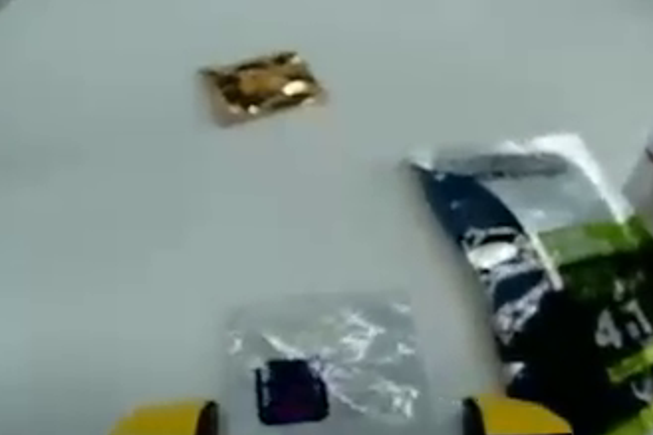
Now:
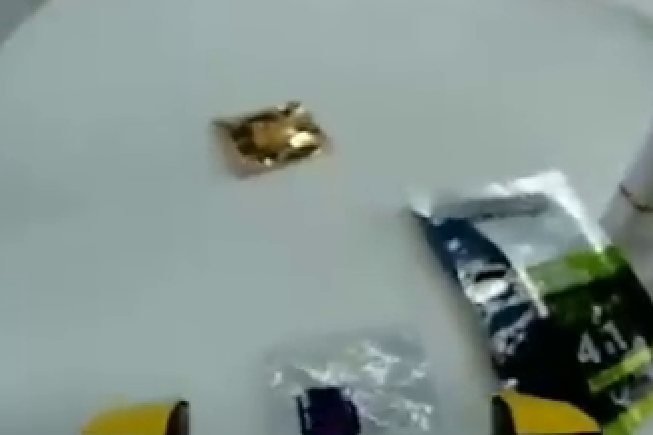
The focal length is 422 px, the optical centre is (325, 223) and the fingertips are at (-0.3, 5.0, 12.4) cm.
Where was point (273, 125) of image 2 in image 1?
[264, 72]
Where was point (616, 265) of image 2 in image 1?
[639, 238]
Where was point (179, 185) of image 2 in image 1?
[159, 134]
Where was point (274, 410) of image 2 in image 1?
[231, 382]
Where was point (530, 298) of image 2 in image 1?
[543, 267]
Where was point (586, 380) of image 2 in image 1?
[605, 368]
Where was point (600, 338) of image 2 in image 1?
[622, 319]
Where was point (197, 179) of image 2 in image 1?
[183, 130]
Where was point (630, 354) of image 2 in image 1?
out of view
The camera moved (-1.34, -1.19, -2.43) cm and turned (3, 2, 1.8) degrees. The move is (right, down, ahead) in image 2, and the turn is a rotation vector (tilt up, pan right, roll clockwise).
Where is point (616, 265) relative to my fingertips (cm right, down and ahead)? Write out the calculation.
Same point in image 1: (639, 238)
Lens distortion: too large to triangulate
Depth by eye: about 19.3 cm
Right of the camera: about 16.1 cm
Down from the camera: about 2.3 cm
Offset = (right, down, depth) - fingertips = (16.1, 2.3, 19.3) - (-0.3, 5.0, 12.4) = (16.4, -2.7, 6.9) cm
If I closed now, would that point be between the fingertips? no
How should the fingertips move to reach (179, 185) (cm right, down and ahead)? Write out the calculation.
Same point in image 1: (159, 134)
Lens distortion: too large to triangulate
Depth by eye: about 23.0 cm
Right of the camera: about -8.3 cm
Down from the camera: about -2.1 cm
Offset = (right, down, depth) - fingertips = (-8.3, -2.1, 23.0) - (-0.3, 5.0, 12.4) = (-8.0, -7.1, 10.6) cm
If I closed now, would that point be between the fingertips? no
